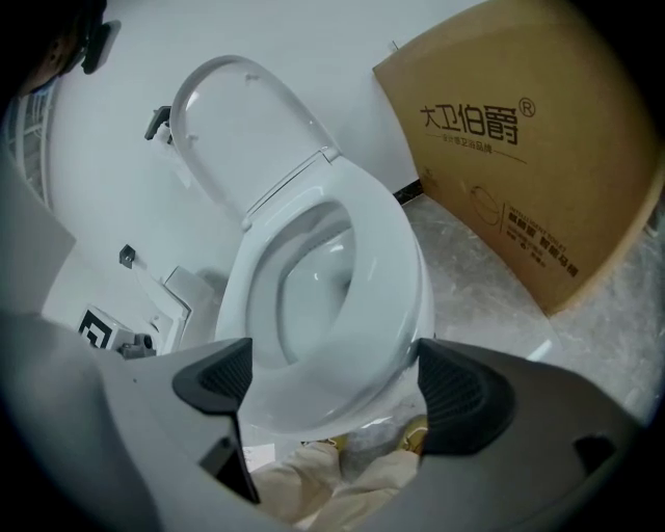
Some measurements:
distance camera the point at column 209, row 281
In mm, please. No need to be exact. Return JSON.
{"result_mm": 1019}
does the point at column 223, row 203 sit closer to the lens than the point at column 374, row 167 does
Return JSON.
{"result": true}
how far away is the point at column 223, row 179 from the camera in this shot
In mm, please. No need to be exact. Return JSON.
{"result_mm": 402}
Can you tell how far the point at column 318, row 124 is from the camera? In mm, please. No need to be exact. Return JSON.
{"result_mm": 323}
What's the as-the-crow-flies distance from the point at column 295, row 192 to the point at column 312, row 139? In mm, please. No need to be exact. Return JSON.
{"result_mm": 165}
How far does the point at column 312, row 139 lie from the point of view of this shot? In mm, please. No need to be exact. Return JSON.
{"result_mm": 369}
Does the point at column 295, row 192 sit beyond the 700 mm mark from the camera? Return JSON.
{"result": false}
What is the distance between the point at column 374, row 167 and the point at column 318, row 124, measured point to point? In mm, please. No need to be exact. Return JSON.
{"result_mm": 423}
